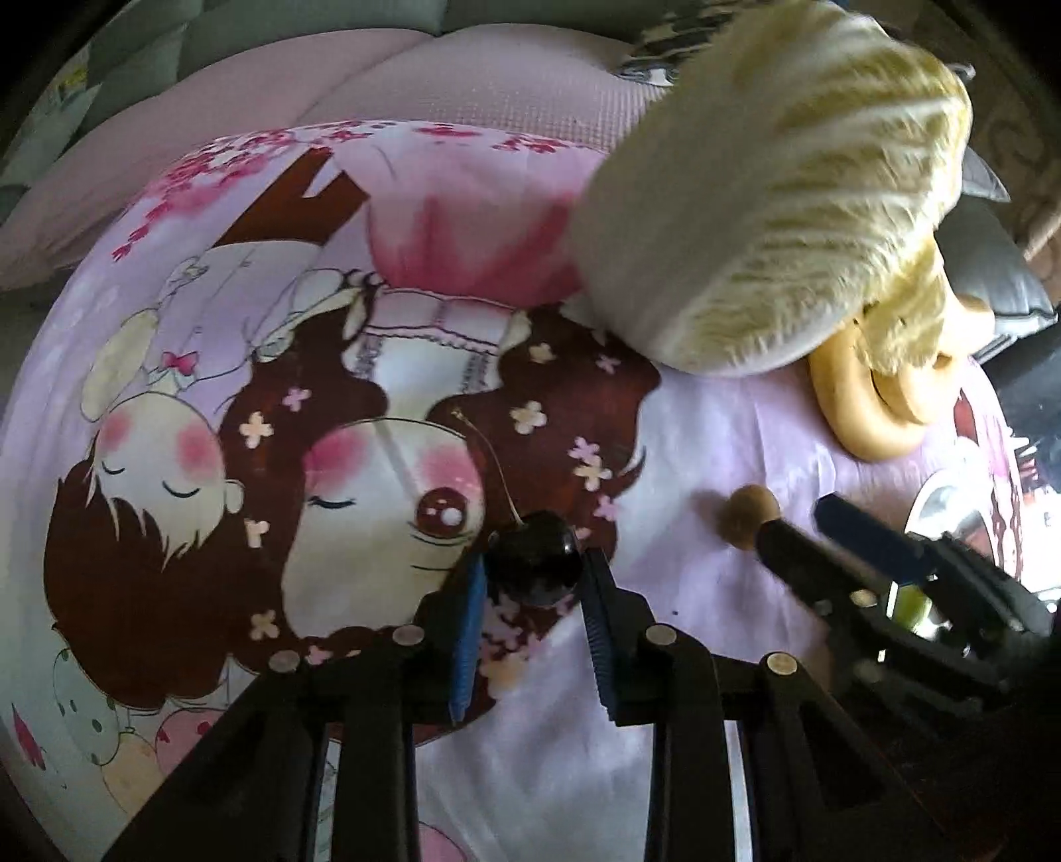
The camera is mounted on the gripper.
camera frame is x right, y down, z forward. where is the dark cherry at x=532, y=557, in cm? (0.1, 3.0, 11.7)
